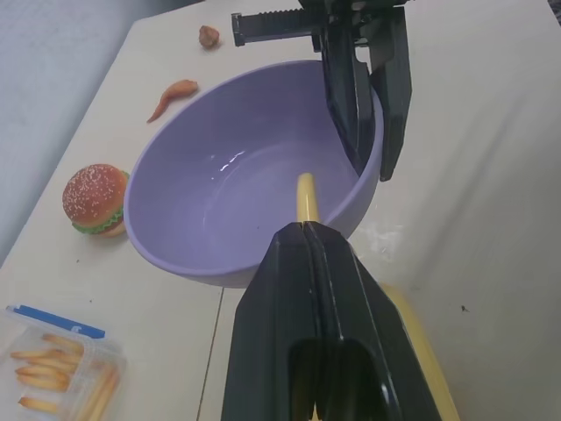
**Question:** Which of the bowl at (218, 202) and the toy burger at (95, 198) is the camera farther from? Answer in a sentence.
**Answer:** When the bowl at (218, 202) and the toy burger at (95, 198) are compared by camera distance, the farther is the toy burger.

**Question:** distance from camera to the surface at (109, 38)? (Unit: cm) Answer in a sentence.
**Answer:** Relative to the camera, the surface at (109, 38) sits at a depth of 68.4 cm.

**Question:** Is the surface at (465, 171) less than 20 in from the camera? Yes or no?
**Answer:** yes

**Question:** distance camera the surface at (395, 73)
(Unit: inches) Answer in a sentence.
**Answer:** From the viewpoint of this photo, the surface at (395, 73) is 5.5 in away.

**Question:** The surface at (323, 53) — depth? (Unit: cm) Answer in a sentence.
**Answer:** The range from the camera to the surface at (323, 53) is 15.2 cm.

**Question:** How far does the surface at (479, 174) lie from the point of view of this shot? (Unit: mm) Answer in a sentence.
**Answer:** The surface at (479, 174) sits 298 mm from the camera.

